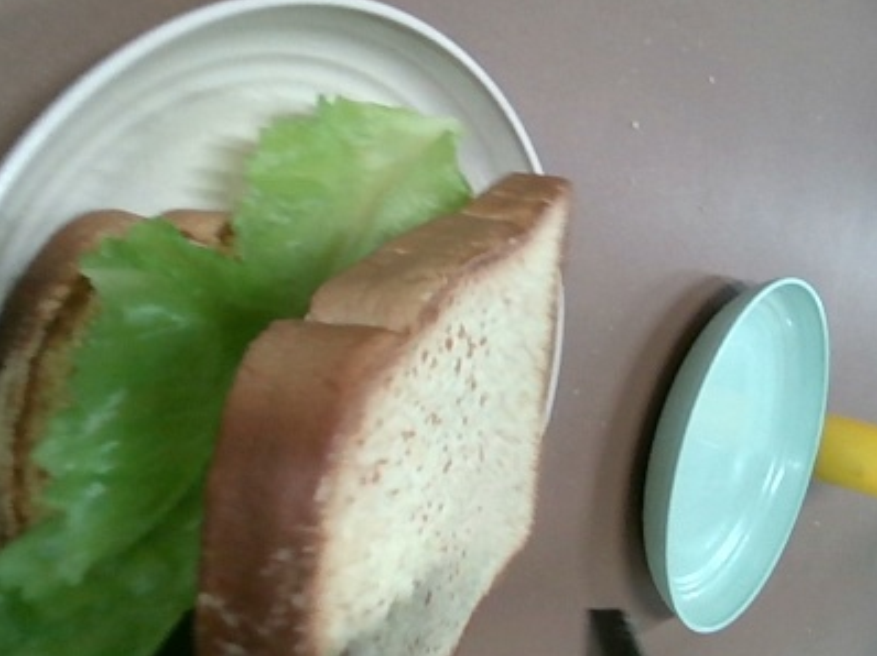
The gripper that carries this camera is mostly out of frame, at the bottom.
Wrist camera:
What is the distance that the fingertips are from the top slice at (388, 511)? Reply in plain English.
Roughly 50 millimetres.
